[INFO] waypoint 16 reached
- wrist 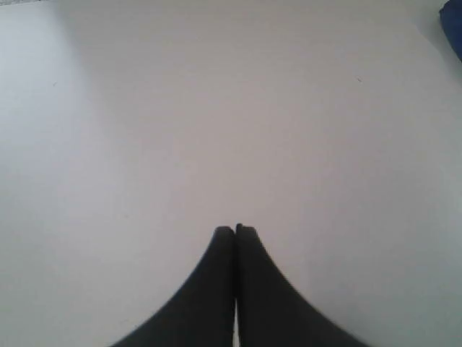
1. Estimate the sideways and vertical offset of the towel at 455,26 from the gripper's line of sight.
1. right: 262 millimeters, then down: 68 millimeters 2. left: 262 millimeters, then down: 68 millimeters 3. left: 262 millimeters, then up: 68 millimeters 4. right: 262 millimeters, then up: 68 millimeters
4.
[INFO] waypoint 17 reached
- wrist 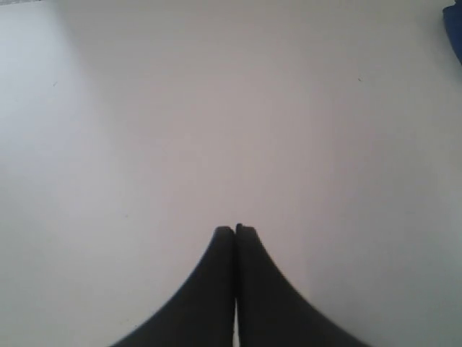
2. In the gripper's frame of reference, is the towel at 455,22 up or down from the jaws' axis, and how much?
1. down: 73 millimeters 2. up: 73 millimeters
2.
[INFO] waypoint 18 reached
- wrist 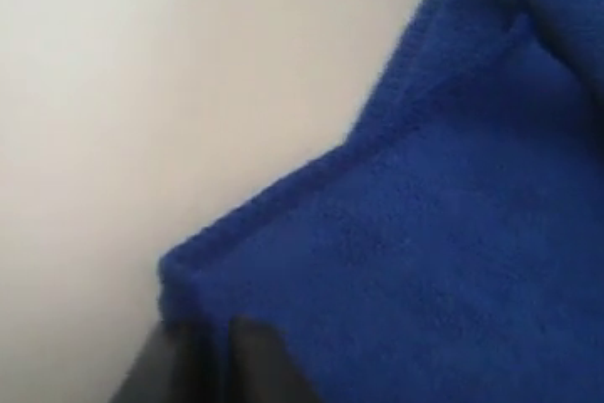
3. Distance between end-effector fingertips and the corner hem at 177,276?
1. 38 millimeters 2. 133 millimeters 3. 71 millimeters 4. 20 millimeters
1.
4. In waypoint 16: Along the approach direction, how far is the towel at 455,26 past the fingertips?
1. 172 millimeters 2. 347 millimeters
2.
